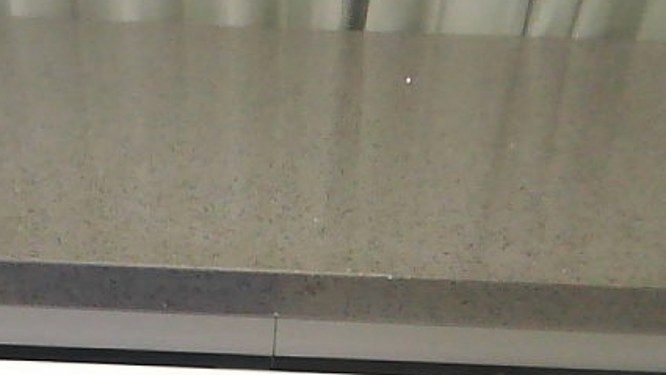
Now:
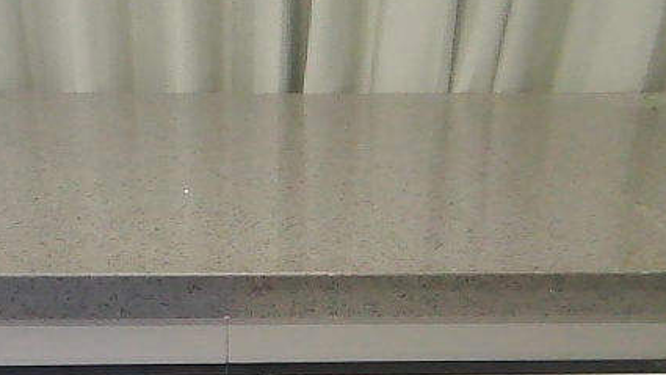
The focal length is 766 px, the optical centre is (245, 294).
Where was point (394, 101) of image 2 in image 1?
[463, 44]
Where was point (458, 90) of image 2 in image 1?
[534, 33]
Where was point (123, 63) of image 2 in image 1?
out of view
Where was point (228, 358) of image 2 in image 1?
[274, 351]
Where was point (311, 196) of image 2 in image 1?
[370, 171]
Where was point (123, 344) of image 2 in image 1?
[167, 333]
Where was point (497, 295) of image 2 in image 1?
[567, 307]
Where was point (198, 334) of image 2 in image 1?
[245, 328]
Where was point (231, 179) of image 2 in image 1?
[285, 145]
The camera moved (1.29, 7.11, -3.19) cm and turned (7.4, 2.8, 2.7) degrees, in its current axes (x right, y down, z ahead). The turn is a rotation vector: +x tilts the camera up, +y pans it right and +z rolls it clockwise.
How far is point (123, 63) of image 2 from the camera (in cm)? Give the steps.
In image 1: out of view, so can't triangulate
Depth by eye ≈ 113.9 cm
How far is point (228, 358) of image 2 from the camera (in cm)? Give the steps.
In image 1: (274, 351)
Lens distortion: small
With the camera's turn undone = (274, 351) rotated by (-7.4, -2.8, -2.7) degrees = (242, 451)
Shift in y = 451 − 358 = 93 px
Pixels from centre = 451 − 294 = 157 px
Depth = (focal length × move down − pixels from centre × move ahead) / shift = (766 × 7.11 − 157 × (-3.19)) / 93 = (5446.26 − (-500.83)) / 93 = 5947.09 / 93 = 63.9 cm
